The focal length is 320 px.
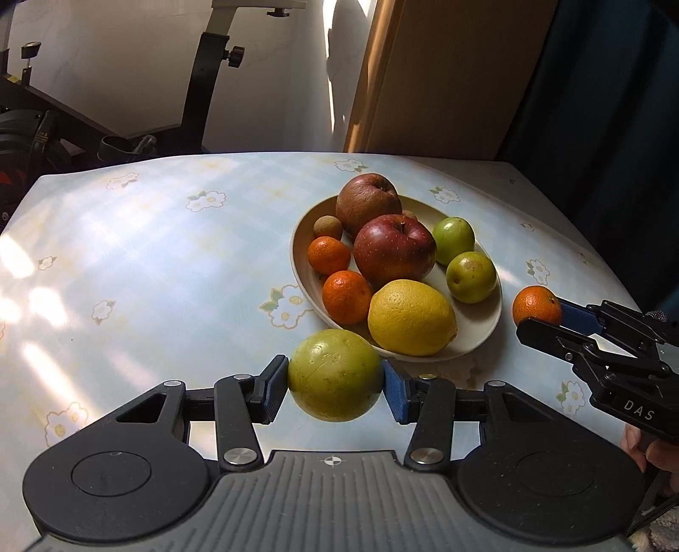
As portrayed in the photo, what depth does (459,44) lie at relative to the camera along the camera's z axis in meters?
0.323

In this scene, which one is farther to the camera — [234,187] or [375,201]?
[234,187]

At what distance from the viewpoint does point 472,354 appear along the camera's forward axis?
0.749 ft

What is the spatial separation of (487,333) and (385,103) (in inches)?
13.48

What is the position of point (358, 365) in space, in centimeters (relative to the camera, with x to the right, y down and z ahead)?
(0.9, 3.1, 11.9)

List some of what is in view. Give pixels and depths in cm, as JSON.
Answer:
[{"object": "large lemon", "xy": [411, 316], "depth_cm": 18.7}, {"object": "table", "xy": [169, 263], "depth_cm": 23.5}, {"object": "small brown fruit", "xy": [327, 226], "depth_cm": 25.5}, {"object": "yellow-green round fruit", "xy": [335, 375], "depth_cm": 11.6}, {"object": "cream plate", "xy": [487, 327], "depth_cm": 22.4}, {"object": "orange", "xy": [537, 306], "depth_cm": 17.7}]

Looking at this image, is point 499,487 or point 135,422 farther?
point 135,422

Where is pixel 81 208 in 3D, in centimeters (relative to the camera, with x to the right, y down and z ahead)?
(-28.0, -8.6, 25.9)

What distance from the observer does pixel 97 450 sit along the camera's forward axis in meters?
0.050

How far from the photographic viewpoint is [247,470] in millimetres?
57

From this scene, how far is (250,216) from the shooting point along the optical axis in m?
0.286

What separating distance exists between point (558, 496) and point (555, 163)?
0.622m

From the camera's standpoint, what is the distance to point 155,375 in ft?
0.577

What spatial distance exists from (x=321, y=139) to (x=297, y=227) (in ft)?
1.498

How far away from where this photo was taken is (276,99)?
2.708ft

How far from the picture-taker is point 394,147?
449mm

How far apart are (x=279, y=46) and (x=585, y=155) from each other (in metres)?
0.809

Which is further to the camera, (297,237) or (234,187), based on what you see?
(234,187)
